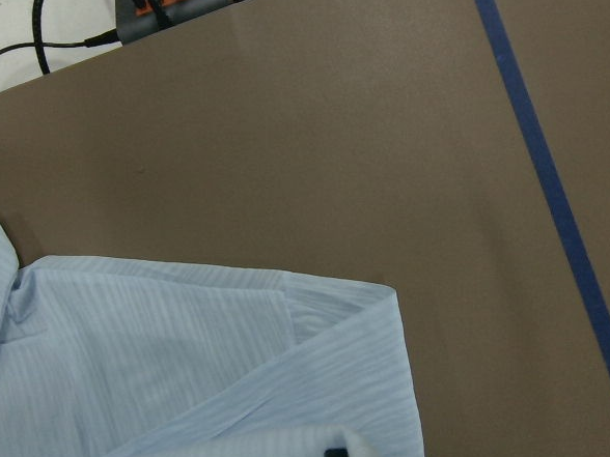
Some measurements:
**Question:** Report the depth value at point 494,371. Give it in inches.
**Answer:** Approximately 9.6 inches.

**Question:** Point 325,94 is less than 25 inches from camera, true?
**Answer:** Yes

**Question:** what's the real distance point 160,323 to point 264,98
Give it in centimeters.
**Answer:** About 14.2 centimeters, straight-line.

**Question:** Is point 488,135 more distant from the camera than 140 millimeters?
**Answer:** Yes

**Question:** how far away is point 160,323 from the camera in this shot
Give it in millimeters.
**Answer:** It's roughly 271 millimeters from the lens.

